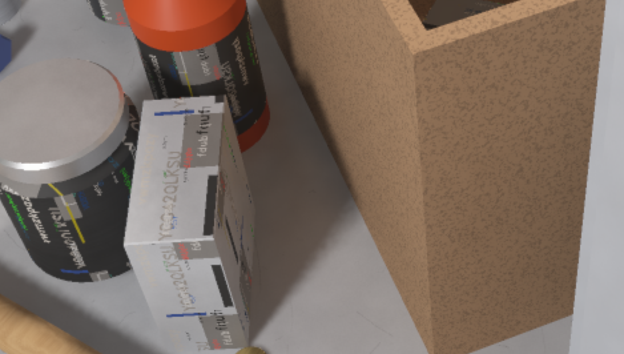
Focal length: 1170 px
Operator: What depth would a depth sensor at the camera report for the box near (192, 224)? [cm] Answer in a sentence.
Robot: It's about 54.3 cm away.
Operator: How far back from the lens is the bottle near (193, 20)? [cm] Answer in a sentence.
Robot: The depth is 61.6 cm.
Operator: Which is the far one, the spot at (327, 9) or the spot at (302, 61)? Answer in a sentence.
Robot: The spot at (302, 61) is farther.
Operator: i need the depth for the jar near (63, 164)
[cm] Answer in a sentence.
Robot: I'd say 57.5 cm.
